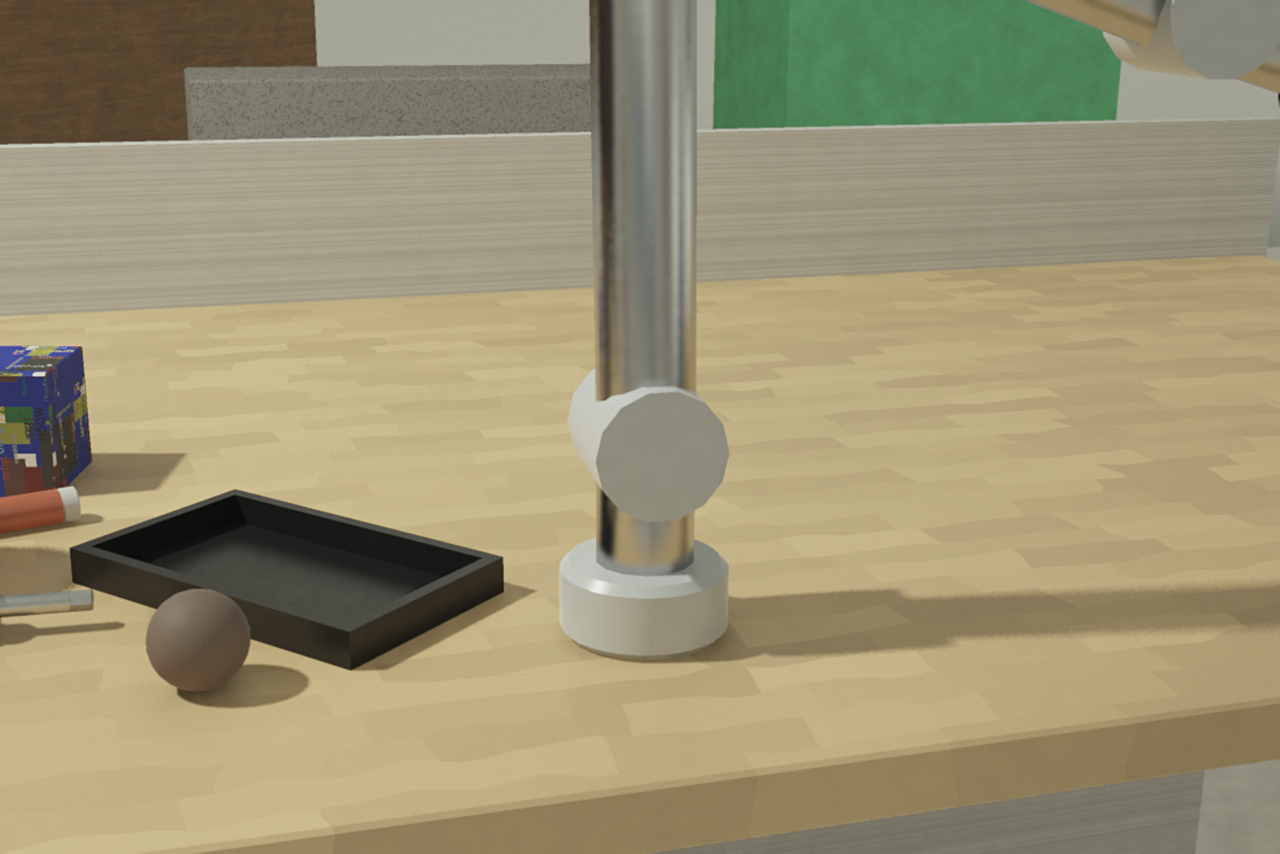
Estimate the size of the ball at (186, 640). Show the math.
True span ≈ 4.2 cm
Endpoints: (145, 640), (250, 640)
Span in pixels = 250 − 145 = 105 px
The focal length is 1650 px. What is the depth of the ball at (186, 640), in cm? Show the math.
Distance from the camera = focal length × true span / span in pixels = 1650 × 4.2 / 105 = 66.0 cm
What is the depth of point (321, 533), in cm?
85.5
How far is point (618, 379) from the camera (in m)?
0.711
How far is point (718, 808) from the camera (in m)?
0.634
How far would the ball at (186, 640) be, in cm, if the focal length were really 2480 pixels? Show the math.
Distance from the camera = focal length × true span / span in pixels = 2480 × 4.2 / 105 = 99.2 cm
